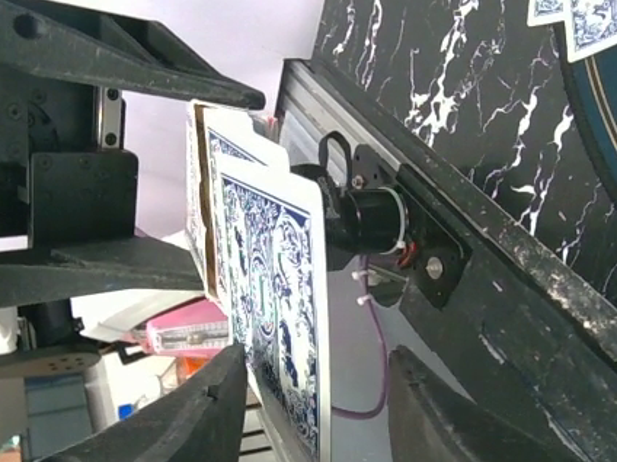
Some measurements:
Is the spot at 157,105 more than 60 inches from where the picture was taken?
no
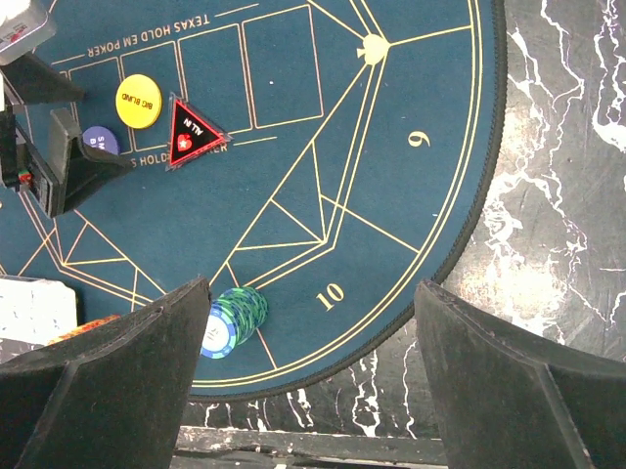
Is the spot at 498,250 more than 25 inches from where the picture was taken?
no
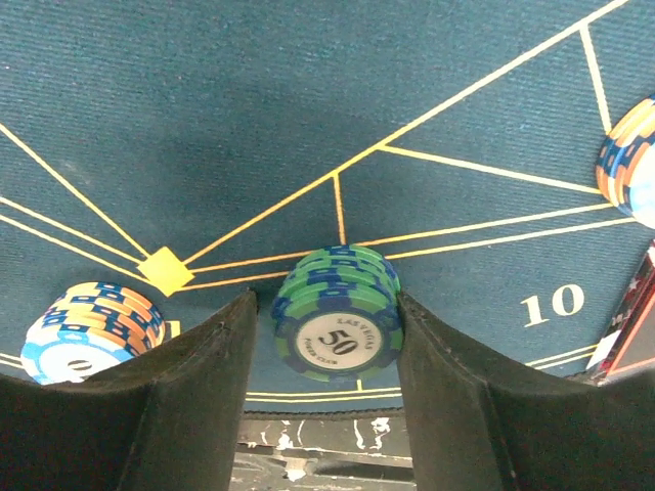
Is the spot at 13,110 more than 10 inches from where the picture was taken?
no
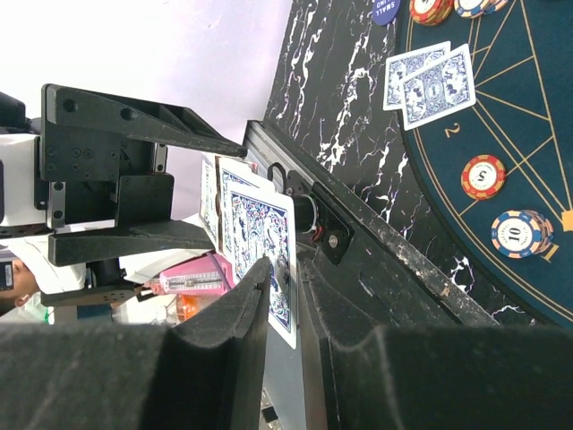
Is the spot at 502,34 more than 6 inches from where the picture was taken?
yes
